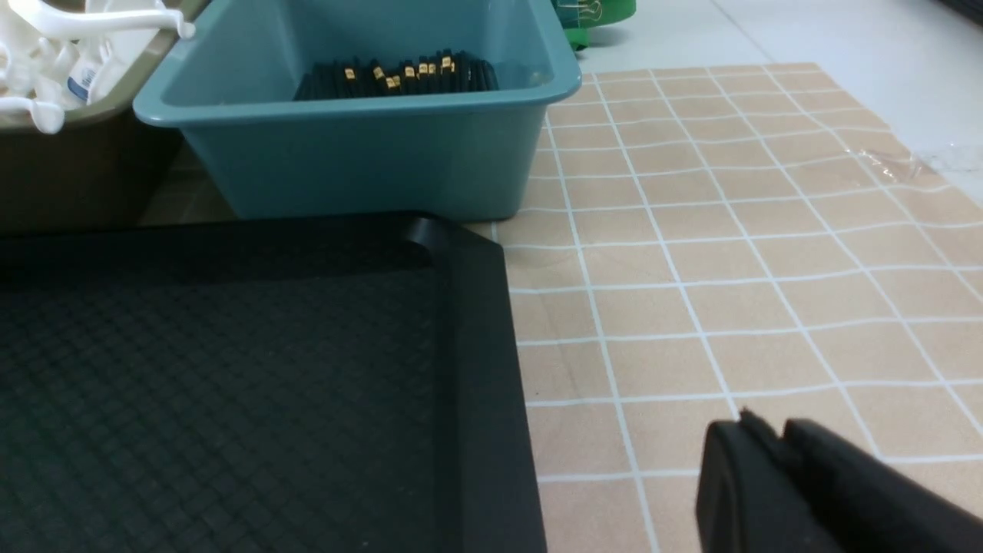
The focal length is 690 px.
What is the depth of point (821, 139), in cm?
49.9
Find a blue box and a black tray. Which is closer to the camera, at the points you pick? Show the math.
Blue box: at (360, 146), depth ~ 36.4 cm
Black tray: at (230, 369), depth ~ 31.8 cm
Compare the depths: 31.8 < 36.4
Closer to the camera: black tray
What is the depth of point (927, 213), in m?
0.418
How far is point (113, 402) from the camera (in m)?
0.302
